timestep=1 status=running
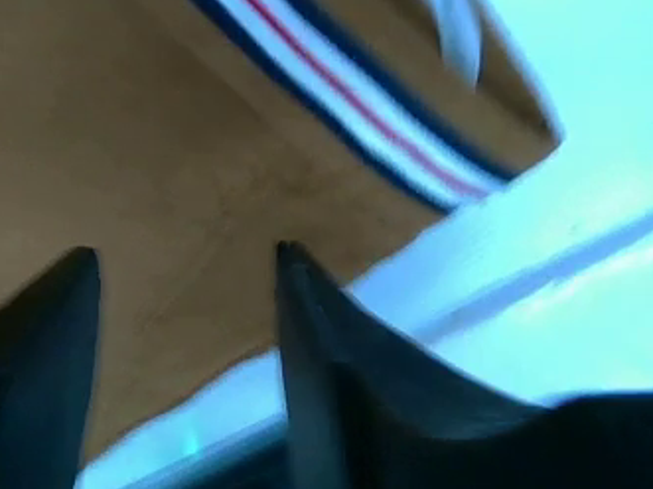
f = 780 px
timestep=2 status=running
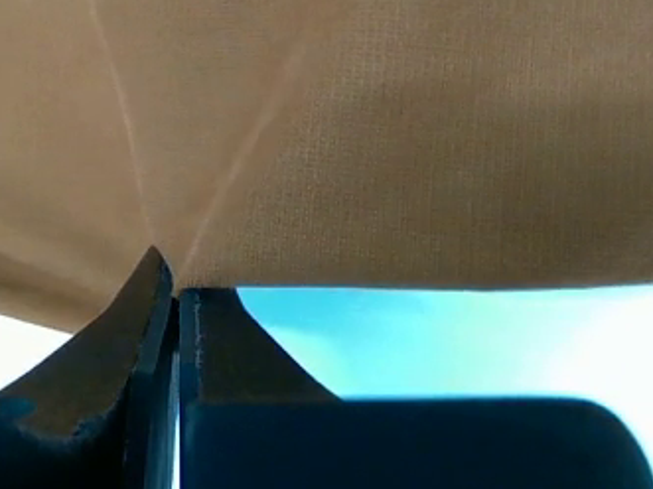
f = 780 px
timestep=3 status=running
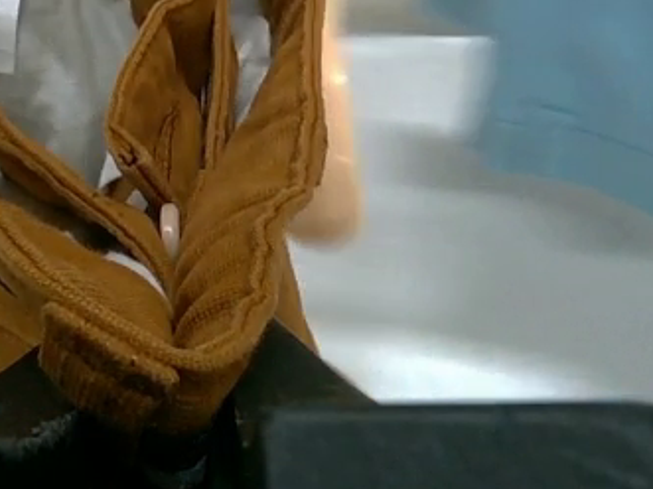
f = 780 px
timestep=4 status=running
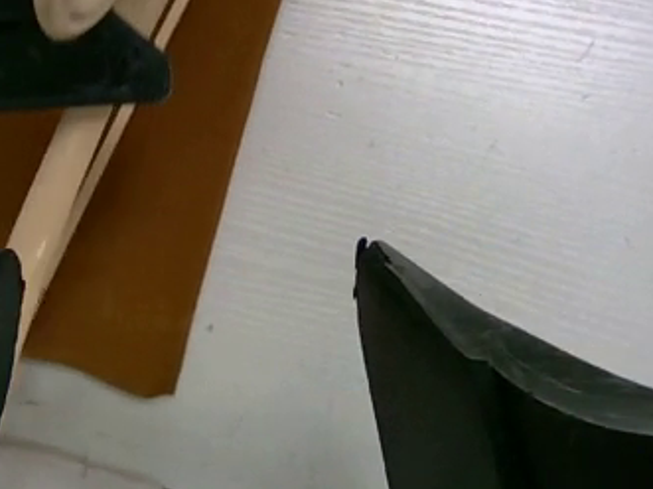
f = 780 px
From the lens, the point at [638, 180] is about 35.2 centimetres away.
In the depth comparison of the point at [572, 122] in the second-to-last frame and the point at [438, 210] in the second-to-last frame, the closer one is the point at [572, 122] in the second-to-last frame.
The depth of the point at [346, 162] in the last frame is 34.6 centimetres.
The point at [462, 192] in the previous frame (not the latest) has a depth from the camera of 64.8 centimetres.
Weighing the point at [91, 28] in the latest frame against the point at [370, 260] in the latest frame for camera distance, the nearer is the point at [370, 260] in the latest frame.
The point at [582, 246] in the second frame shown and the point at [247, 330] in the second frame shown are 7.2 centimetres apart.
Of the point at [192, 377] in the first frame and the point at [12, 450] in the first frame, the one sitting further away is the point at [192, 377] in the first frame.
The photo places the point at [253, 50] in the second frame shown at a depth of 15.3 centimetres.
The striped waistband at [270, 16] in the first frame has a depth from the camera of 17.1 centimetres.
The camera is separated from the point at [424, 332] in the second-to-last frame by 58.9 centimetres.
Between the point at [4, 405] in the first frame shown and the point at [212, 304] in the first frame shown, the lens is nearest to the point at [4, 405] in the first frame shown.
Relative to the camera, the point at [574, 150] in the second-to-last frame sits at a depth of 43.8 centimetres.
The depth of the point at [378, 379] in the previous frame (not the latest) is 57.2 centimetres.
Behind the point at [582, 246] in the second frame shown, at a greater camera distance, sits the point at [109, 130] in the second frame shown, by 3.6 centimetres.
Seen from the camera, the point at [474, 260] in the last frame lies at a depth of 35.0 centimetres.
